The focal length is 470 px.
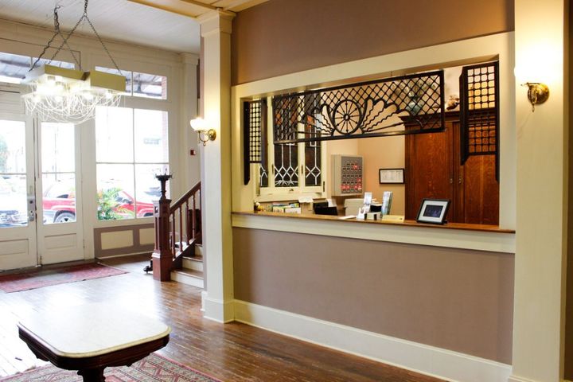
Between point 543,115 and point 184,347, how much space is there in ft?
10.4

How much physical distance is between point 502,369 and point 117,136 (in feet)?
23.1

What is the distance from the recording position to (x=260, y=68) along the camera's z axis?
14.7ft

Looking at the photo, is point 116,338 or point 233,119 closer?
point 116,338

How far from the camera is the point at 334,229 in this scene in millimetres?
3977

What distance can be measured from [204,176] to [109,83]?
1.25 m

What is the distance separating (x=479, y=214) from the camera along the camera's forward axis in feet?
17.5

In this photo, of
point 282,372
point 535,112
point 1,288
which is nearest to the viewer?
point 535,112

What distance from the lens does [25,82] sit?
4496 mm

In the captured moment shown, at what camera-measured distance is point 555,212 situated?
276 centimetres

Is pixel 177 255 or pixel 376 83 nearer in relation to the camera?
pixel 376 83

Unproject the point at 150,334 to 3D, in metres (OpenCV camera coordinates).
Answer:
(-0.70, 0.74, 2.46)

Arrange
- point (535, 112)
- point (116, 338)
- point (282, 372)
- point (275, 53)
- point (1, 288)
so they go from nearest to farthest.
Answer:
point (116, 338) → point (535, 112) → point (282, 372) → point (275, 53) → point (1, 288)

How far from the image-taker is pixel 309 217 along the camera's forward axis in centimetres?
416

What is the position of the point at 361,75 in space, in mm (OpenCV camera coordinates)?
(589, -907, 3715)

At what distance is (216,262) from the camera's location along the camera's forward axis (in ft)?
15.6

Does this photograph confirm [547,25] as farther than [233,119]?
No

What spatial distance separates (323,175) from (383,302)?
303cm

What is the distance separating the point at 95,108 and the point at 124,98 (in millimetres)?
531

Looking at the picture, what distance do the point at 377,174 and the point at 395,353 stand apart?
371cm

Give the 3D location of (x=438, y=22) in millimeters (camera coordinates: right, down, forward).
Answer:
(1058, -1175, 3311)

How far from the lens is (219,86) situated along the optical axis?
4.63 metres

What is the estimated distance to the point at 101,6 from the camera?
6398mm
